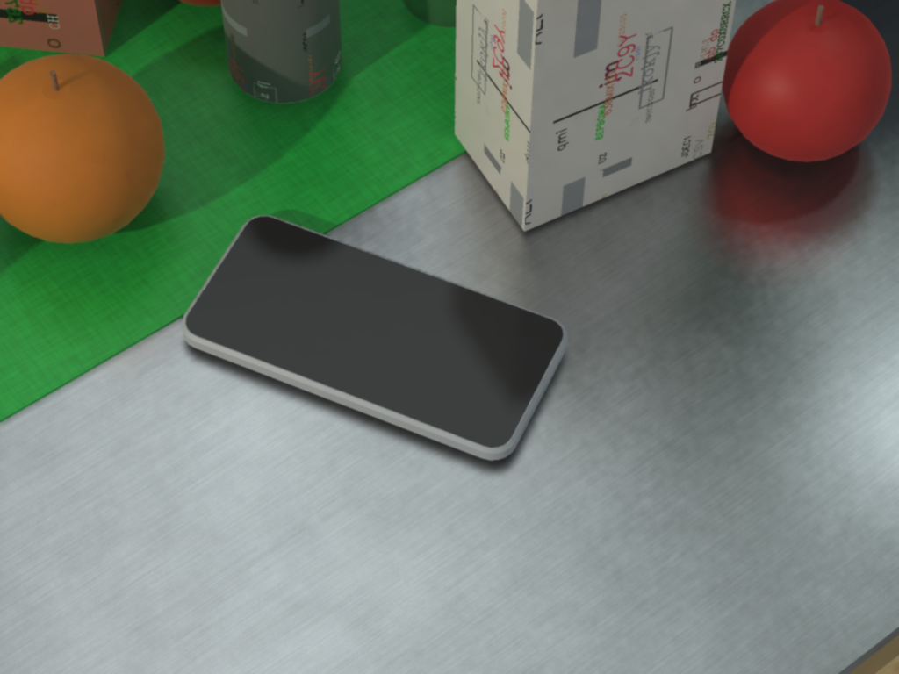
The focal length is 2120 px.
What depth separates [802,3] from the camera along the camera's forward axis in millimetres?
926

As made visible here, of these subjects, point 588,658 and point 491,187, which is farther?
point 491,187

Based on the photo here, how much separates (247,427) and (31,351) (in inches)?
3.95

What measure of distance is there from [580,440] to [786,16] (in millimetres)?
210

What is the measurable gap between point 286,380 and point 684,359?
6.62 inches

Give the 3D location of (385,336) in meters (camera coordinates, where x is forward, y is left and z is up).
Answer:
(0.890, 0.027, 0.000)

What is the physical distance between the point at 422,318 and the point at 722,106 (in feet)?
0.620

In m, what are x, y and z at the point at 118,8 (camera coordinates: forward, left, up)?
(1.010, 0.158, 0.157)

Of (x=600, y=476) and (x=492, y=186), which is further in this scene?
(x=492, y=186)

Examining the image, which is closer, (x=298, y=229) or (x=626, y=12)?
(x=626, y=12)

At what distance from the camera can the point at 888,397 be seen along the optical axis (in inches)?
34.87

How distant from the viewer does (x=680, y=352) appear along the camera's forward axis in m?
0.899

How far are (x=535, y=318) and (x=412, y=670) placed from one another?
0.168 m

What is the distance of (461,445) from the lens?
2.829ft

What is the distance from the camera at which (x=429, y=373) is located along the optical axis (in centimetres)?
88.0

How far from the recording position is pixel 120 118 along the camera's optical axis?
88.3 centimetres

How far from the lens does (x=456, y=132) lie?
96.2cm

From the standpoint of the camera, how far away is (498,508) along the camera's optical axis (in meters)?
0.853

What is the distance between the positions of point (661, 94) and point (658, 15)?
0.051 meters

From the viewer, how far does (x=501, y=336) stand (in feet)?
2.923

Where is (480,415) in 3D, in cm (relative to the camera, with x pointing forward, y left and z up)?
(86.8, -1.3, -3.2)
